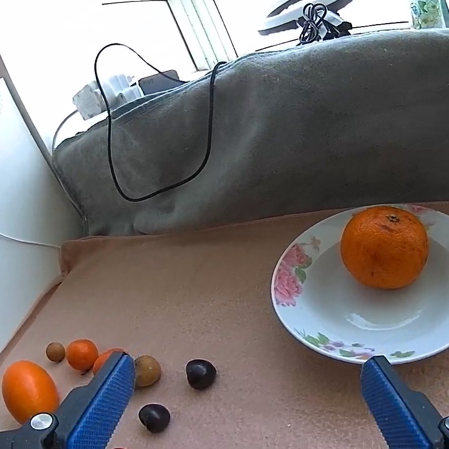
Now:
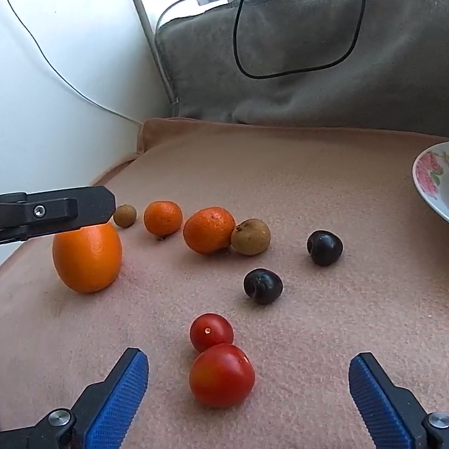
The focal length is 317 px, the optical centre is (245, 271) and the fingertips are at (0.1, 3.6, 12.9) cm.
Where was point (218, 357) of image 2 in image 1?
out of view
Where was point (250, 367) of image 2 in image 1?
out of view
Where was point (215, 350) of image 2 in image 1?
out of view
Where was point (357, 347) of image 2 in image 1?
out of view
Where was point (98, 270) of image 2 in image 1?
[37, 410]
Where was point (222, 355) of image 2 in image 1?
out of view
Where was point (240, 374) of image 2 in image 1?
out of view
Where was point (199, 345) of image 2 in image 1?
out of view
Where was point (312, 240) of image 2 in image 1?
[188, 370]
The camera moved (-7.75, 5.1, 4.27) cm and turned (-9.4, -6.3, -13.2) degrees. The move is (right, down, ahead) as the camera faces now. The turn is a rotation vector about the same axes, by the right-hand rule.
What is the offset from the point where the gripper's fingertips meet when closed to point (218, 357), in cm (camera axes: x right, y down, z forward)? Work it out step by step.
In image 1: out of view, so can't triangulate
Estimated depth: about 14.9 cm
Right of the camera = (x - centre x) * depth / focal length = (218 - 245) * 14.9 / 317 = -1.3 cm
Down from the camera = (y - centre y) * depth / focal length = (357 - 271) * 14.9 / 317 = 4.0 cm
From the fingertips = (right, down, depth) - fingertips = (-1.3, 4.0, 14.9) - (0.1, 3.6, 12.9) = (-1.4, 0.4, 2.0) cm
Between the fingers? no
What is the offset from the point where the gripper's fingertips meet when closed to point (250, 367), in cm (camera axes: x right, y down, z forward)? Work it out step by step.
In image 1: out of view, so can't triangulate
Estimated depth: about 15.1 cm
Right of the camera = (x - centre x) * depth / focal length = (250 - 245) * 15.1 / 317 = 0.2 cm
Down from the camera = (y - centre y) * depth / focal length = (367 - 271) * 15.1 / 317 = 4.6 cm
From the fingertips = (right, down, depth) - fingertips = (0.2, 4.6, 15.1) - (0.1, 3.6, 12.9) = (0.1, 1.0, 2.2) cm
Between the fingers? no
